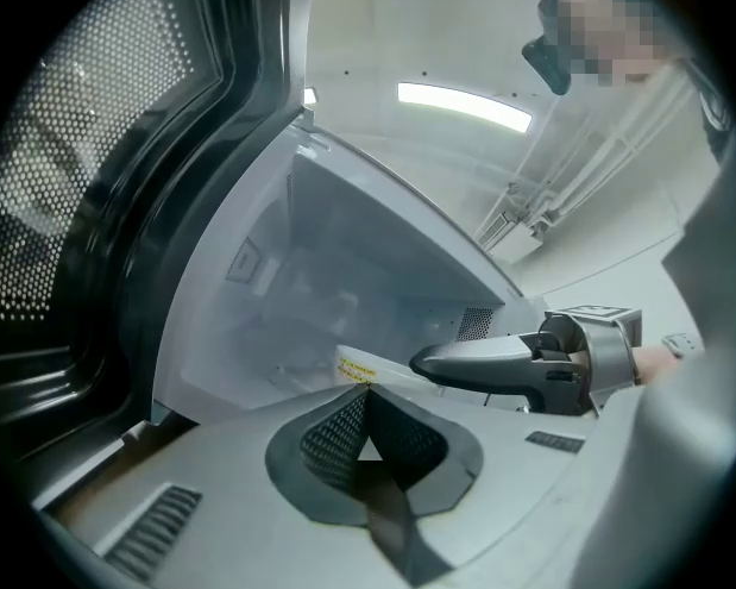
Input: For this image, determine the depth of point (309, 257). Tell me briefly.
Output: Estimated at 35.7 centimetres.
Input: Tell me the distance from the viewpoint to point (475, 248). Answer in a sentence.
Output: That's 17.0 centimetres.
Input: Point (253, 174) and point (434, 190): distance? Answer in a sentence.
Output: My estimate is 338.4 centimetres.
Input: camera distance: point (475, 330) less than point (434, 190)? True or false?
Output: true
Input: Please determine whether point (447, 171) is closer to the camera than point (253, 174). True or false?
Output: false
Input: How far does point (309, 257) sit from point (447, 171)? Tell me briefly.
Output: Best guess: 293.0 centimetres.
